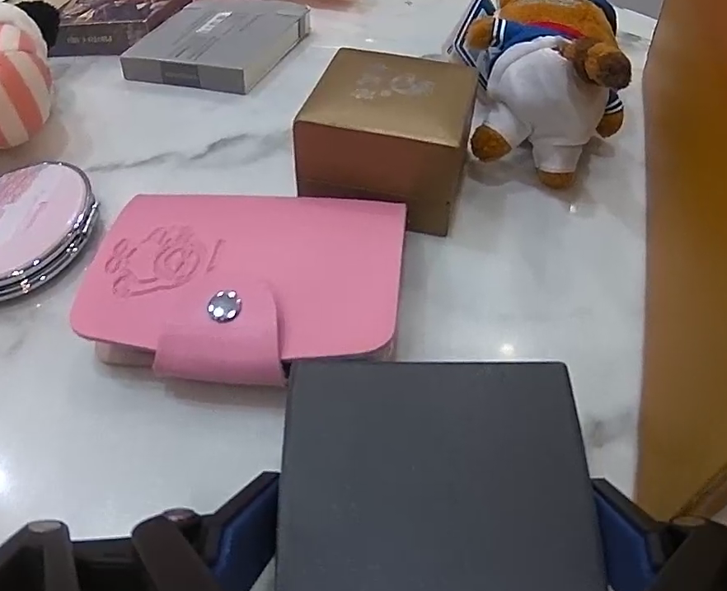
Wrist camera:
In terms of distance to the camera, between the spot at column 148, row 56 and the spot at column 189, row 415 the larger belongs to the spot at column 148, row 56.
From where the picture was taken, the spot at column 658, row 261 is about 19.6 centimetres away.
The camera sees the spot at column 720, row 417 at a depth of 11.1 centimetres.
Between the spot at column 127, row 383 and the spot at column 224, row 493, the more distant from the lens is the spot at column 127, row 383.
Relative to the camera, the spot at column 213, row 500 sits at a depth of 15.2 centimetres.
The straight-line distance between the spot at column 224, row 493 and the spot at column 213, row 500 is 0.4 centimetres.
